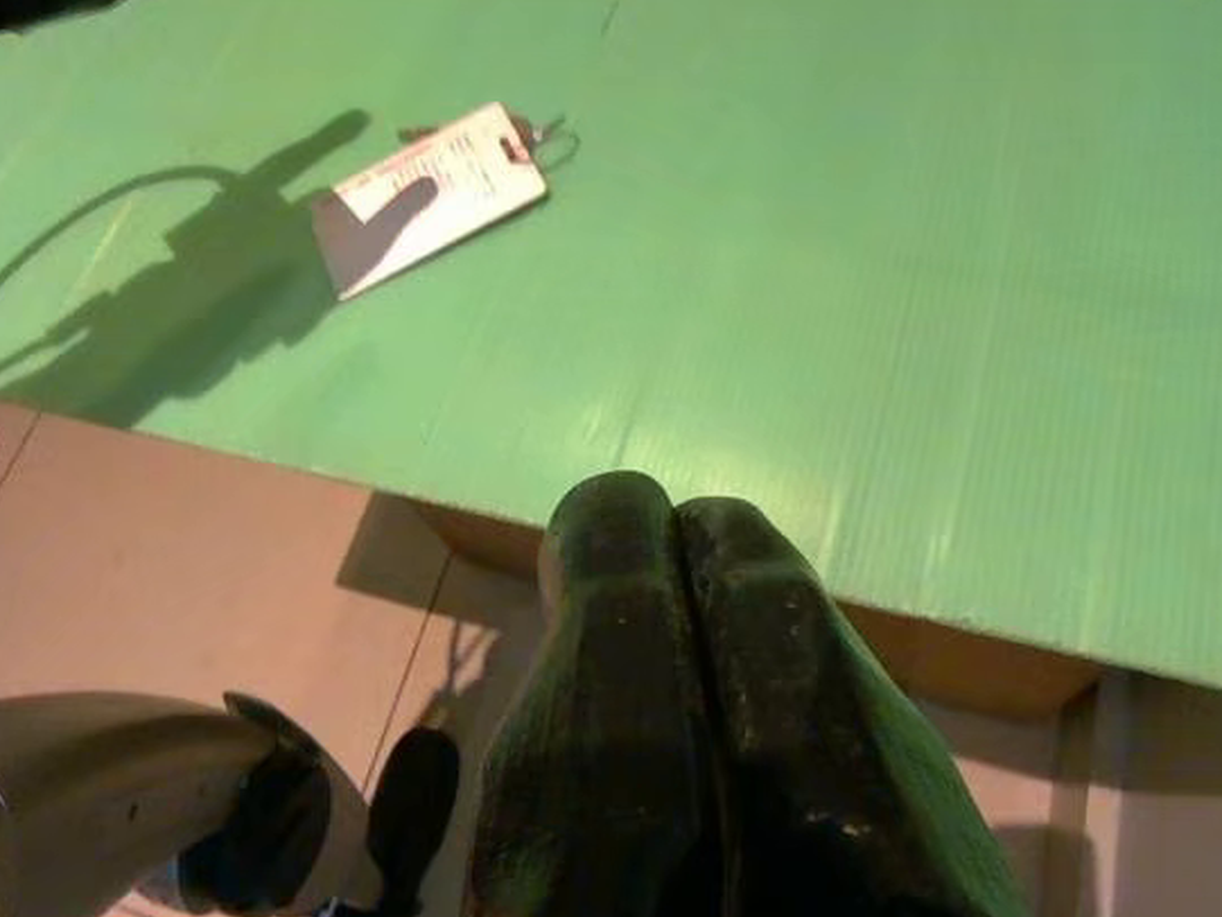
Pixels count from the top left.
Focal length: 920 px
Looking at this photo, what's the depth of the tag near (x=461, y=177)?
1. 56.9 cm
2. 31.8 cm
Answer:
2.
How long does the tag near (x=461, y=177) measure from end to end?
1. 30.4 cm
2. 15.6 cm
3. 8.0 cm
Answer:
3.
